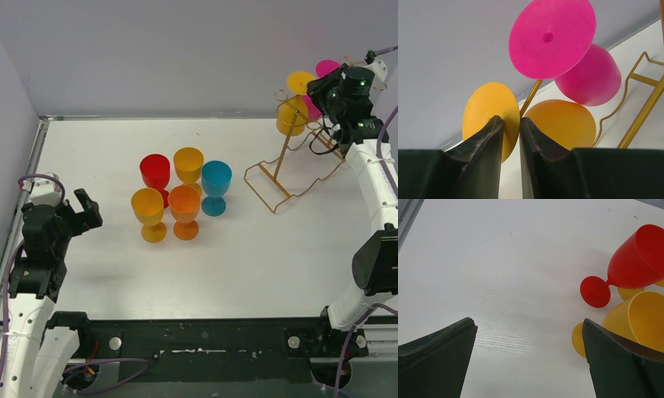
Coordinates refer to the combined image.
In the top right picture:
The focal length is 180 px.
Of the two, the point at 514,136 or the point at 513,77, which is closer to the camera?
the point at 514,136

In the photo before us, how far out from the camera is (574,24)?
0.434 ft

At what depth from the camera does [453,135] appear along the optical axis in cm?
76.3

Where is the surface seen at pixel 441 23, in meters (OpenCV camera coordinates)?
(-0.168, -0.142, 0.320)

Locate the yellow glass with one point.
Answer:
(560, 124)

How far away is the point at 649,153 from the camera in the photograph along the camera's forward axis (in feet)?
0.120

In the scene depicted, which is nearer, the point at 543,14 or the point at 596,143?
the point at 543,14

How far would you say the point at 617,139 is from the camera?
16.22 inches

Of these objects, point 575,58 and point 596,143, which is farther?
point 596,143

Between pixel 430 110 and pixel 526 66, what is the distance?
52.8 centimetres

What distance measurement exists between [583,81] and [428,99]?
0.472 metres

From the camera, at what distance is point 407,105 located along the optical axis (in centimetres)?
50.3

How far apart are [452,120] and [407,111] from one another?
16.1 centimetres

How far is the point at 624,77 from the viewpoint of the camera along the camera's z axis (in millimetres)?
441

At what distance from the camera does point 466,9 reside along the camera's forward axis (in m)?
0.311

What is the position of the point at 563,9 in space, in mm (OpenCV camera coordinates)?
(24, -68, 138)

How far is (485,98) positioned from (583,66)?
0.114 meters

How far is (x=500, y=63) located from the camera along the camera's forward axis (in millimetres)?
452
